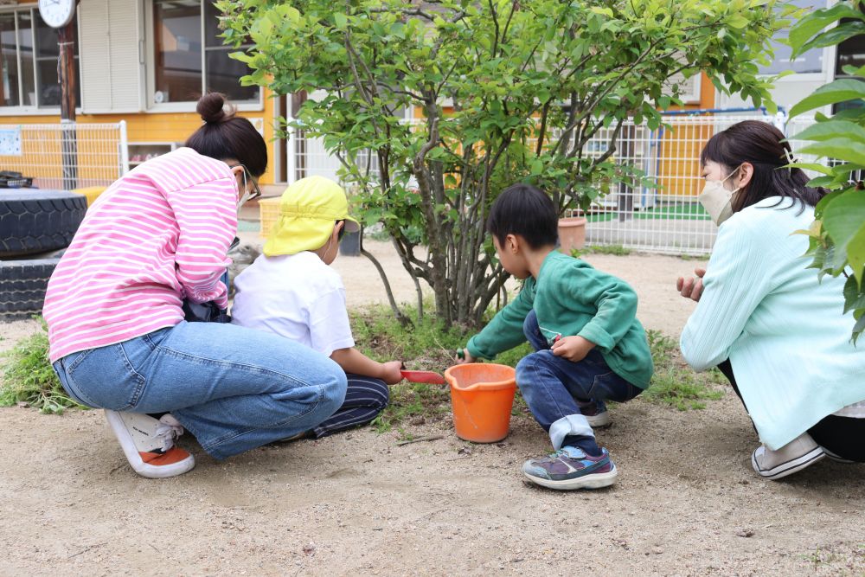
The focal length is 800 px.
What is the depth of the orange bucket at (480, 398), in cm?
267.4
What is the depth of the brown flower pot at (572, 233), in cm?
706.2
